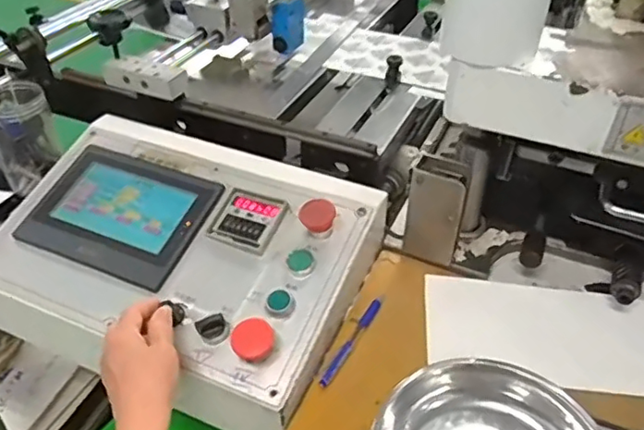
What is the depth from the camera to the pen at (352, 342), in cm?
61.0
